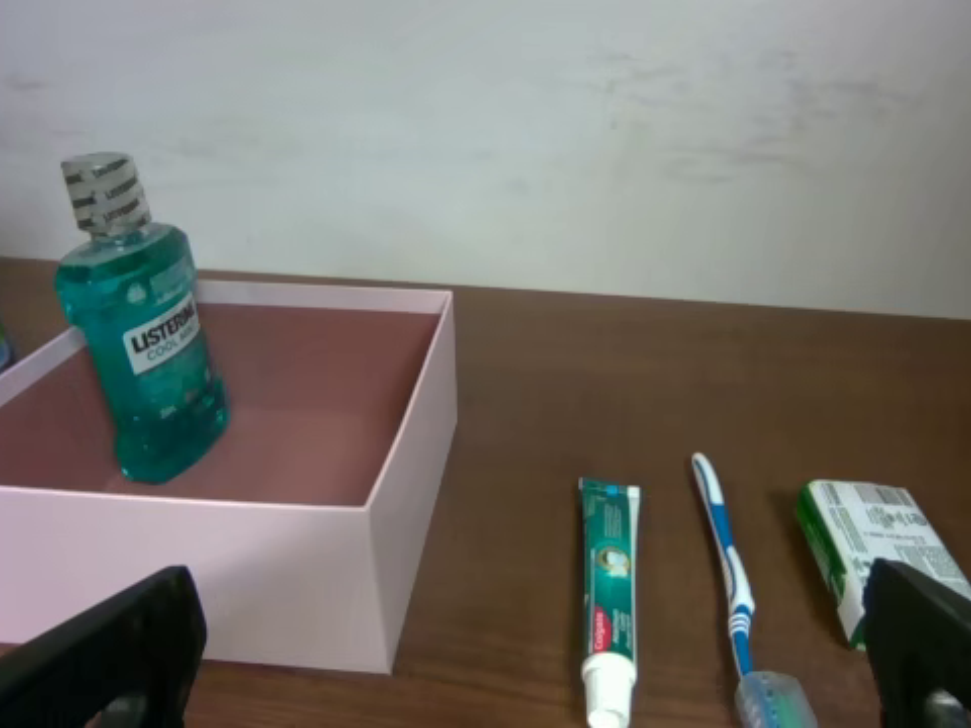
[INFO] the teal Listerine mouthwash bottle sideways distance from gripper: 193 millimetres left
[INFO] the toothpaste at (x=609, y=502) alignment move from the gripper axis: 48 millimetres right; 142 millimetres down
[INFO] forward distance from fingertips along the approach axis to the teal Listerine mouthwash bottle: 234 millimetres
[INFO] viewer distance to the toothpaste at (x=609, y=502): 349 millimetres
